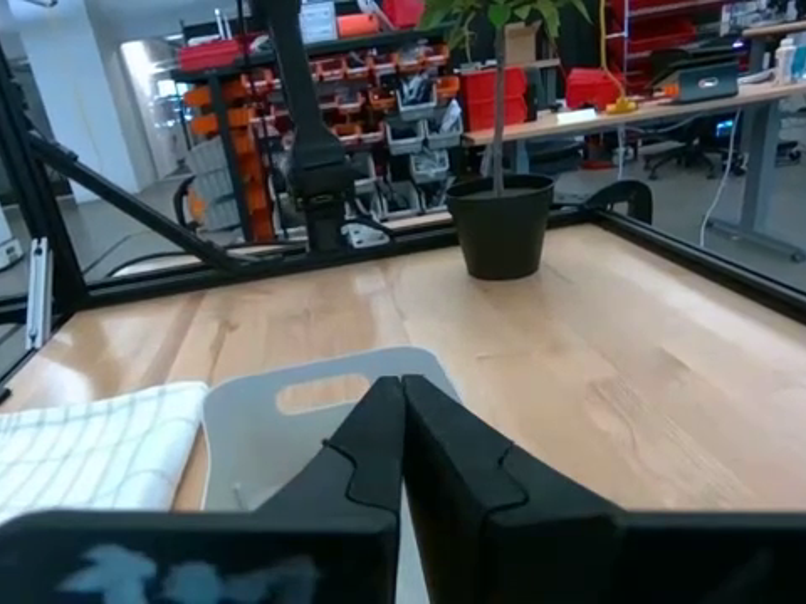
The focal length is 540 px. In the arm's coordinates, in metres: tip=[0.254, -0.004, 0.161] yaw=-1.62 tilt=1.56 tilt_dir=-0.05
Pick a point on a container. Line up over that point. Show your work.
Container: pixel (308, 418)
Going straight down, the gripper lands: below the image
Gap right in the image ≈ -0.058 m
Gap up in the image ≈ 0.206 m
Image right, in the arm's axes = (cos(yaw), sin(yaw)) = (cos(-1.62), sin(-1.62)) = (-0.049, -0.999)
Image up, in the arm's axes = (-sin(yaw), cos(yaw)) = (0.999, -0.049)
Move = gap right * image right + gap up * image up = -0.058 * (-0.049, -0.999) + 0.206 * (0.999, -0.049) = (0.209, 0.048) m
Goal = tip + move = (0.254, -0.004) + (0.209, 0.048) = (0.463, 0.044) m
Distance to move = sqrt(0.209^2 + 0.048^2) = 0.214 m
Already lined up (within 0.02 m)? 0.214 >= 0.02, so no
